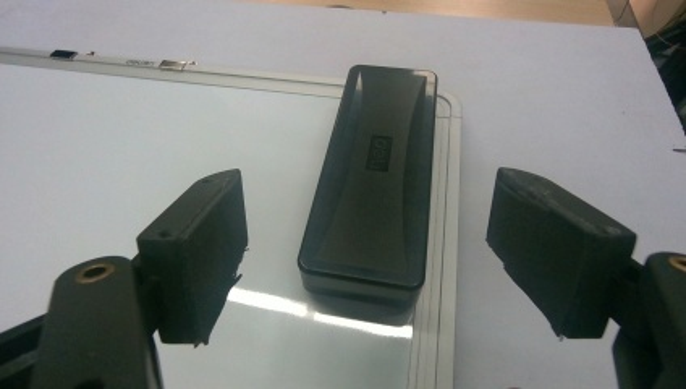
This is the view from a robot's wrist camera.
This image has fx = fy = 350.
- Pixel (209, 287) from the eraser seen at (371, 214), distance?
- ~8.3 centimeters
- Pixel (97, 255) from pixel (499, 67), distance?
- ~28.3 centimeters
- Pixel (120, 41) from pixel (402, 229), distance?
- ~29.7 centimeters
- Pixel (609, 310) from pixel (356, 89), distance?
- ~15.1 centimeters
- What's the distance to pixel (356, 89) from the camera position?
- I'd estimate 19.1 centimeters.
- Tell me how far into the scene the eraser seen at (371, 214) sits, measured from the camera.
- I'd estimate 14.9 centimeters.
